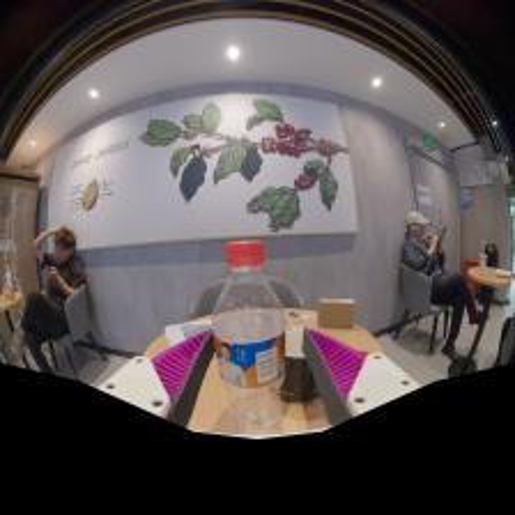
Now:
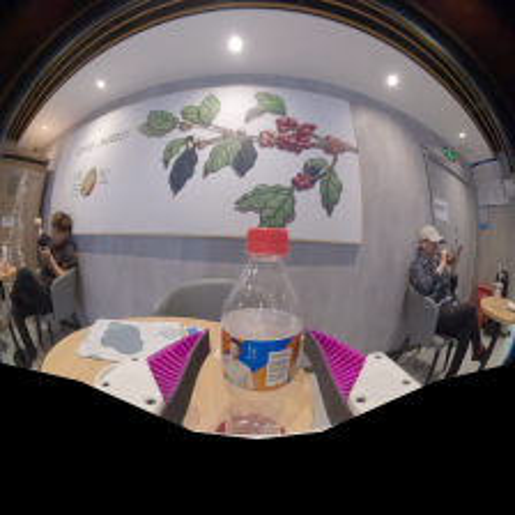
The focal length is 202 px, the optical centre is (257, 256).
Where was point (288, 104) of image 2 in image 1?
[283, 111]
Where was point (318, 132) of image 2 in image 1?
[313, 136]
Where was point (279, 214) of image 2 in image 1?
[286, 213]
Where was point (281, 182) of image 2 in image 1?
[286, 184]
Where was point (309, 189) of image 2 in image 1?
[310, 189]
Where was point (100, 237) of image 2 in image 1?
[109, 250]
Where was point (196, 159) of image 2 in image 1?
[205, 167]
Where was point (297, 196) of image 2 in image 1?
[301, 195]
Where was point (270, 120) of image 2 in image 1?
[269, 127]
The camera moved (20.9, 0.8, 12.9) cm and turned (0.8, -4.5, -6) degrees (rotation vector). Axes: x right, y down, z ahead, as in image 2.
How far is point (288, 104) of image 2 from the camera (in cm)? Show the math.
Same point in image 1: (283, 111)
Lens distortion: too large to triangulate
Depth by eye ≈ 118.1 cm
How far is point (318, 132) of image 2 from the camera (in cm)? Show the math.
Same point in image 1: (313, 136)
Lens distortion: too large to triangulate
Depth by eye ≈ 120.5 cm
